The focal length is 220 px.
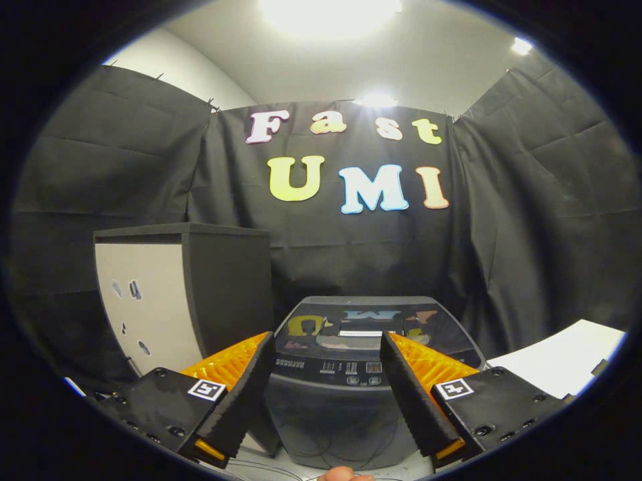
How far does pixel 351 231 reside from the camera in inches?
41.93

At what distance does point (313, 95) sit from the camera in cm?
213.5

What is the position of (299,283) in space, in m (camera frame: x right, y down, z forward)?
(-0.103, 0.238, 1.034)

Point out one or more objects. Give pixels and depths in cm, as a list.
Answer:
- small dark grey washing machine (340, 401): 20.1 cm
- control panel (343, 367): 26.2 cm
- tall cabinet (179, 294): 25.4 cm

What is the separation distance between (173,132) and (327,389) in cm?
147.5

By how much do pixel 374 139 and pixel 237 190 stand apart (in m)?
0.853

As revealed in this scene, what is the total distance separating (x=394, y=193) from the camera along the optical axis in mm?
1072

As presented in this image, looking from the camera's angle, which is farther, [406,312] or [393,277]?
[393,277]

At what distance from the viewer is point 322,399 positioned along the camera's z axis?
0.206m

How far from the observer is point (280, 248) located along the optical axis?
1.072 m

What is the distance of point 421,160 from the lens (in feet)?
3.674

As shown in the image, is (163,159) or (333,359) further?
(163,159)

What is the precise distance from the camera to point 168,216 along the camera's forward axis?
3.052 ft

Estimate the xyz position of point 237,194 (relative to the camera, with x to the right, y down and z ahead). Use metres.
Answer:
(-0.452, -0.287, 1.107)

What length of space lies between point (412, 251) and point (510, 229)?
1.725ft

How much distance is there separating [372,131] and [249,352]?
1391 millimetres

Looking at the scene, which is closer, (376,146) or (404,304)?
(404,304)

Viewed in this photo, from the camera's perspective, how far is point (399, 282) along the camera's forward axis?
3.285 feet
